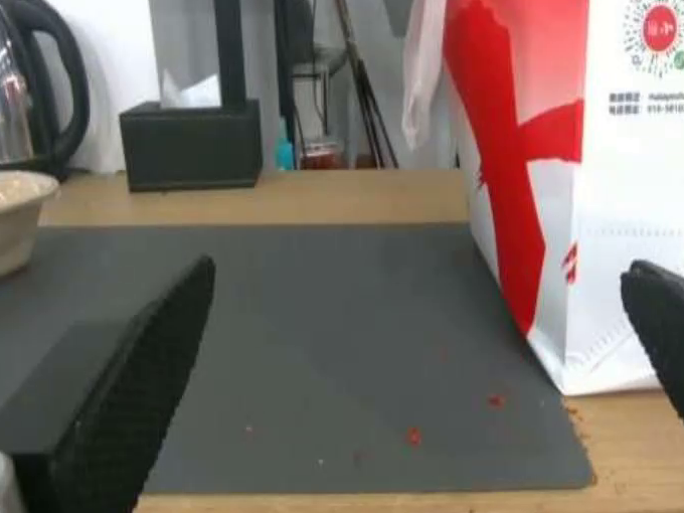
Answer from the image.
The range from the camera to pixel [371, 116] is 297.9 centimetres.
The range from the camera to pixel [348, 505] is 27.1 centimetres.
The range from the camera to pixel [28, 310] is 47.7 centimetres.
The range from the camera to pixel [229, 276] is 53.7 centimetres.
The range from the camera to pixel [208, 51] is 107.3 centimetres.
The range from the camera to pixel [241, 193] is 81.0 centimetres.
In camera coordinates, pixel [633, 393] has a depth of 33.8 centimetres.
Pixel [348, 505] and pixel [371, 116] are 281.3 centimetres apart.
